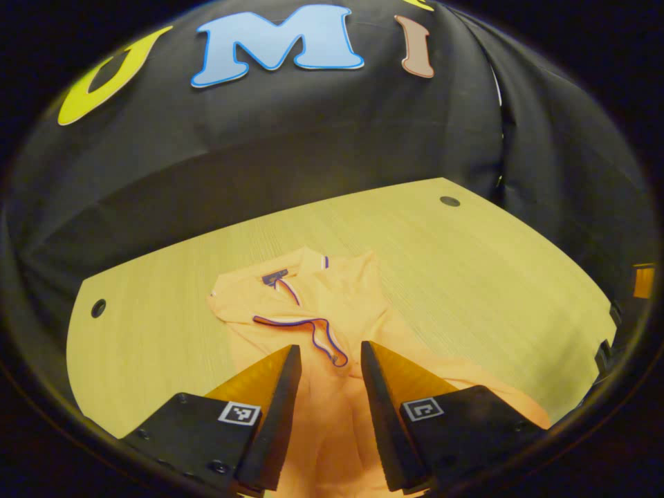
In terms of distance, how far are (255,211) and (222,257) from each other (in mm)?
150

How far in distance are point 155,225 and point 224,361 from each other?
0.38 m

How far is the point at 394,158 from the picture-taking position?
0.49 m

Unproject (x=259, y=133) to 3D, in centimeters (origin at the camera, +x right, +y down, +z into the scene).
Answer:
(-14.2, -25.9, 36.5)

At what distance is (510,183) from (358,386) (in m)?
0.85

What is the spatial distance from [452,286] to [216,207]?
1.540 ft

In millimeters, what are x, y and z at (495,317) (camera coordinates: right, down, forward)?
(220, 103, 223)

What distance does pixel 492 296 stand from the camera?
0.829ft

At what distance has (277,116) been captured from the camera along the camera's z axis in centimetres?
35.2

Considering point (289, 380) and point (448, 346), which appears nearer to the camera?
point (289, 380)

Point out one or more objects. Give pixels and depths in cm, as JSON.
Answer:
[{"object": "orange shirt", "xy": [326, 304], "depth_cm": 27.0}, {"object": "wooden table", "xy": [479, 277], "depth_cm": 28.4}]

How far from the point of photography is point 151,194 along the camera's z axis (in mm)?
338

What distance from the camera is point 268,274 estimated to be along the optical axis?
323mm

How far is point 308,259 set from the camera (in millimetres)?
345

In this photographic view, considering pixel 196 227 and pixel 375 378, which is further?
pixel 196 227

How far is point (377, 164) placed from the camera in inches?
19.33

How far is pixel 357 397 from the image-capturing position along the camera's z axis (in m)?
0.17

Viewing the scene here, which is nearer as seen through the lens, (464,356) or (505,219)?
(464,356)
